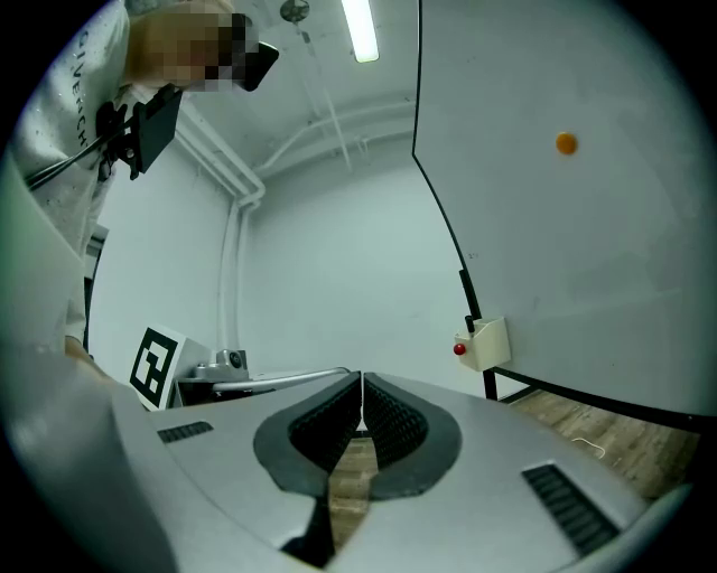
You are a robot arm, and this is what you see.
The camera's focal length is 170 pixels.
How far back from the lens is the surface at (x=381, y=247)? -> Roughly 176.0 cm.
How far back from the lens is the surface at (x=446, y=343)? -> Roughly 144.5 cm.
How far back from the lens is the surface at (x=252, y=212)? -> Roughly 228.5 cm.
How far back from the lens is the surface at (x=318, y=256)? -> Roughly 188.5 cm.
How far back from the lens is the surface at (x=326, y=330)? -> Roughly 169.2 cm.
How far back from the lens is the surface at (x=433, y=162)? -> Roughly 56.3 cm.
